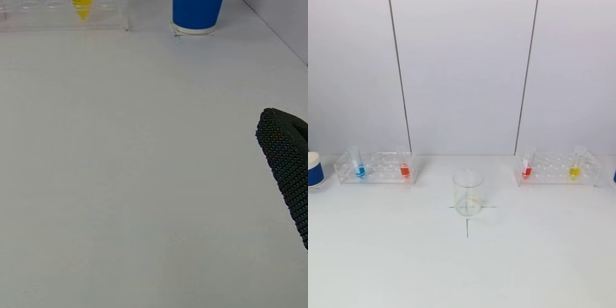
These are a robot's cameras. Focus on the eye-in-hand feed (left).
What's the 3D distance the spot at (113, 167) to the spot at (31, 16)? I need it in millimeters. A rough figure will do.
About 322 mm

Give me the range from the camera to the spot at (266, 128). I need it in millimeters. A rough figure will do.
About 127 mm

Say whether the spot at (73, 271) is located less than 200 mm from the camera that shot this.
No

